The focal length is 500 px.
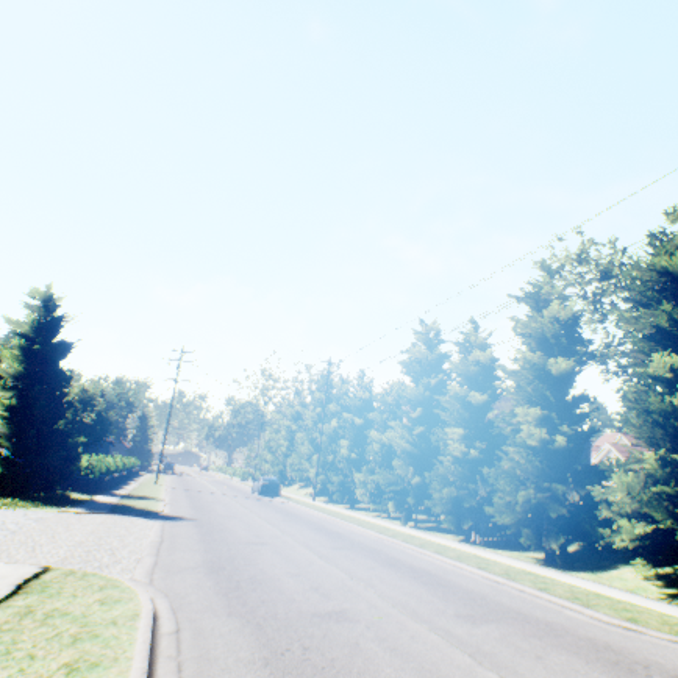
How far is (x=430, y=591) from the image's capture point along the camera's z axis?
11399 mm

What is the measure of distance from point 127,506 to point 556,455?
59.3 ft

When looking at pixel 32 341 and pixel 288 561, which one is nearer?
pixel 288 561

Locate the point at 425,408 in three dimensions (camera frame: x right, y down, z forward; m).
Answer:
(5.26, 4.21, 29.77)

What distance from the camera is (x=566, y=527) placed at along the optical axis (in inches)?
721

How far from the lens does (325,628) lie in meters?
7.90

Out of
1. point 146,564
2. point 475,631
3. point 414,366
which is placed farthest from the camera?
point 414,366

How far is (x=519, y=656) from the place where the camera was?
24.1 feet

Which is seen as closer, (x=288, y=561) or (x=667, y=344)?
(x=288, y=561)

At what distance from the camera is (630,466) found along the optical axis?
14309 mm

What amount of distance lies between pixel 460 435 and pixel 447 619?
50.3 ft

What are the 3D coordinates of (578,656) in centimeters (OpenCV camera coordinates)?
(371, 491, 760)

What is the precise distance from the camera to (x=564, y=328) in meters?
20.2

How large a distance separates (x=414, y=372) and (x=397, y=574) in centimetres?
1731

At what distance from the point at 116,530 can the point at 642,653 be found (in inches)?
543

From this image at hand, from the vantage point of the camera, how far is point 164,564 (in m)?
11.4

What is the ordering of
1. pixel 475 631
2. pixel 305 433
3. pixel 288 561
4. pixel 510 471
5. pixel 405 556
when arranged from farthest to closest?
1. pixel 305 433
2. pixel 510 471
3. pixel 405 556
4. pixel 288 561
5. pixel 475 631

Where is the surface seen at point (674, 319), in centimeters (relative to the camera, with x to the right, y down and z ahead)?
(990, -55, 1439)

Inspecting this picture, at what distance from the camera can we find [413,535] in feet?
73.5

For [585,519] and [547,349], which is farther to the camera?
[547,349]

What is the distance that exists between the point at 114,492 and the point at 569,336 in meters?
25.7

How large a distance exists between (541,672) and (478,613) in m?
3.17

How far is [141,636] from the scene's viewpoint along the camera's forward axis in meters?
6.50
